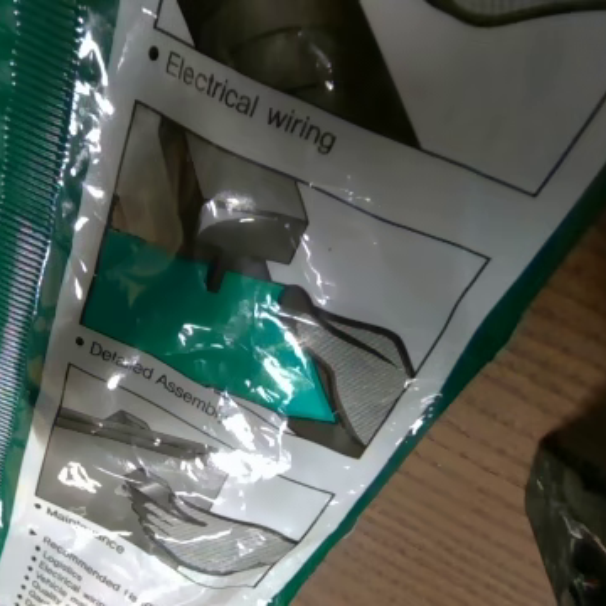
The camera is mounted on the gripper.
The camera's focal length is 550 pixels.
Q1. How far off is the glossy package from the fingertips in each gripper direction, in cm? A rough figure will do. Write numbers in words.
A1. Left by one centimetre; up by five centimetres; forward by one centimetre

